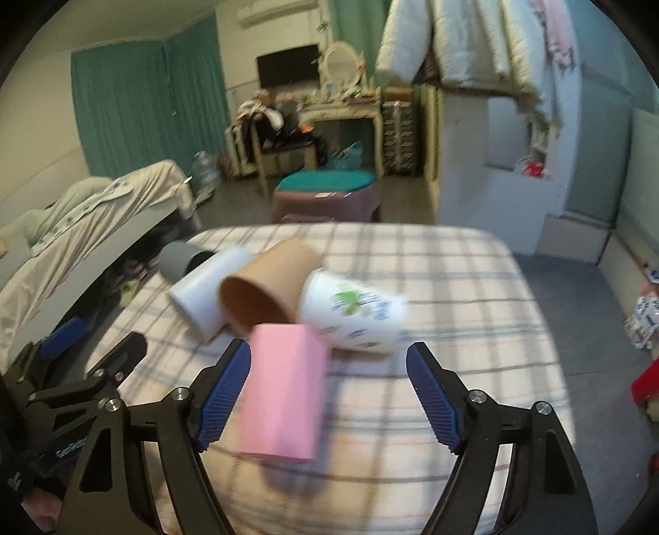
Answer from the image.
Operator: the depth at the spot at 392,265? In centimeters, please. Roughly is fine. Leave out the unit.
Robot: 32
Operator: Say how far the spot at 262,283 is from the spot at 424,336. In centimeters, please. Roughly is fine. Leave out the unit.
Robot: 16
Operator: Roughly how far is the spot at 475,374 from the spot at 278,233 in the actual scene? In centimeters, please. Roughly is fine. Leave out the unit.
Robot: 36
